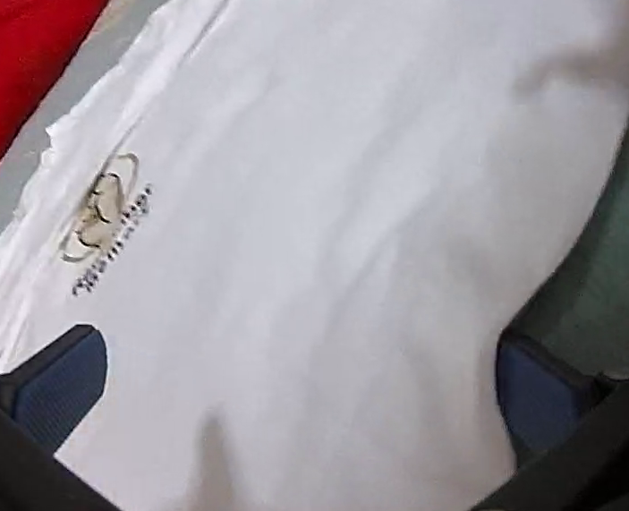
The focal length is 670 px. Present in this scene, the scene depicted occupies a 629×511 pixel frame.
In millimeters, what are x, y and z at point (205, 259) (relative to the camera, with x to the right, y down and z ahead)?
(-45, 2, 277)

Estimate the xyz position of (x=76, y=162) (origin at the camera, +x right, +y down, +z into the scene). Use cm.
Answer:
(-18.0, -6.8, 48.0)

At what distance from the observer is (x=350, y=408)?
183mm

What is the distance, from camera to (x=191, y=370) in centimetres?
24.3

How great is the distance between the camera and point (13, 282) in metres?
0.45

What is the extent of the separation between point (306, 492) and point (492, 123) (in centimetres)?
12.4

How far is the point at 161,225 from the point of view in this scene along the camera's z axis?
323 millimetres

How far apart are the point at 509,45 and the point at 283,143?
110mm

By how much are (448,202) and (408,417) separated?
0.07 m

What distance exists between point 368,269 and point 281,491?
7.3 centimetres

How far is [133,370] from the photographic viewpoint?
10.66 inches

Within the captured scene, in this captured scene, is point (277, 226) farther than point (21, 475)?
Yes

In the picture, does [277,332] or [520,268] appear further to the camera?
[277,332]

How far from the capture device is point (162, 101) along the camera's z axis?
41.8 cm

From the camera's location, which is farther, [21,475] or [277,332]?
[277,332]

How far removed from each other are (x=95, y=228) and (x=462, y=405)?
28.1cm

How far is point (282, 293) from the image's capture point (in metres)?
0.23

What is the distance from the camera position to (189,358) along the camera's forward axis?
0.813ft

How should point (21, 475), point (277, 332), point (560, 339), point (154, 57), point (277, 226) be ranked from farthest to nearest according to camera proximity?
point (154, 57)
point (277, 226)
point (277, 332)
point (560, 339)
point (21, 475)

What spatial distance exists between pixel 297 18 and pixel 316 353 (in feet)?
0.71

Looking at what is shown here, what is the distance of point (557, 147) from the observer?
0.18m

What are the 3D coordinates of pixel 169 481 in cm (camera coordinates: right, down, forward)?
(-4.9, 7.9, 21.7)

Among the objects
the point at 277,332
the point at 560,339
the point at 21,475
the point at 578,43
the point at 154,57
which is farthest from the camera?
the point at 154,57
